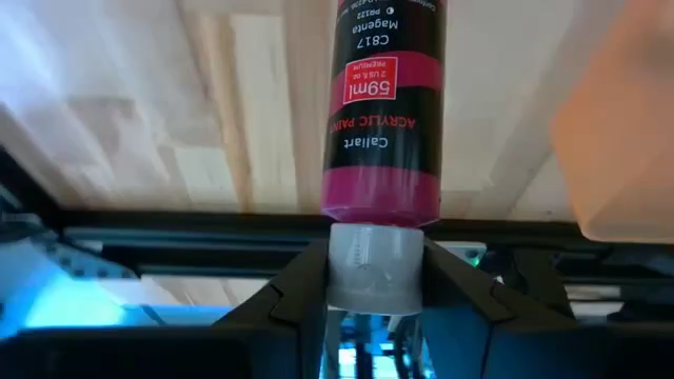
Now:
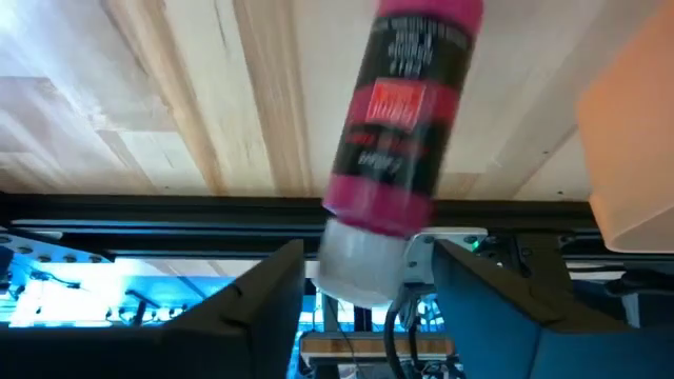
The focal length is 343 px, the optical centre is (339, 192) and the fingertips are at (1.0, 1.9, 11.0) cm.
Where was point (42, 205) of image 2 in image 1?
[92, 217]
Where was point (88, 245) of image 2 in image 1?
[123, 259]
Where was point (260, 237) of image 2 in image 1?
[278, 254]
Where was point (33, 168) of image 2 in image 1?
[93, 182]
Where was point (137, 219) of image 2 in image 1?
[171, 232]
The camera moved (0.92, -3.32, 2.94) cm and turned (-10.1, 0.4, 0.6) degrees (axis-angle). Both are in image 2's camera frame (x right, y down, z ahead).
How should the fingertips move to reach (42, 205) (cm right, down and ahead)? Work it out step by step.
Match in image 1: (92, 217)
Lens distortion: small
Without the rotation = (92, 217) rotated by (10.1, -0.4, -0.6) degrees = (88, 159)
Parallax in x = 88 - 42 = 46 px
Pixels from centre = 88 - 339 = -251 px
Depth = (focal length * move right - pixels from centre * move ahead) / parallax = (343 * 0.92 - (-251) * 2.94) / 46 = (315.56 - (-737.94)) / 46 = 1053.5 / 46 = 22.9 cm
Right of the camera ~ -20.2 cm
Down from the camera ~ 0.9 cm
Offset = (right, down, depth) - fingertips = (-20.2, 0.9, 22.9) - (1.0, 1.9, 11.0) = (-21.2, -1.0, 11.9) cm
Between the fingers? no
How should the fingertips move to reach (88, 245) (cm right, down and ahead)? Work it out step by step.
Match in image 1: (123, 259)
Lens distortion: small
Without the rotation = (123, 259) rotated by (10.1, -0.4, -0.6) degrees = (124, 200)
Parallax in y = 200 - 245 = -45 px
Pixels from centre = 200 - 192 = 8 px
Depth = (focal length * move down - pixels from centre * move ahead) / parallax = (343 * (-3.32) - 8 * 2.94) / (-45) = (-1138.76 - 23.52) / (-45) = -1162.28 / (-45) = 25.8 cm
Right of the camera ~ -19.2 cm
Down from the camera ~ 4.1 cm
Offset = (right, down, depth) - fingertips = (-19.2, 4.1, 25.8) - (1.0, 1.9, 11.0) = (-20.2, 2.2, 14.8) cm
Between the fingers? no
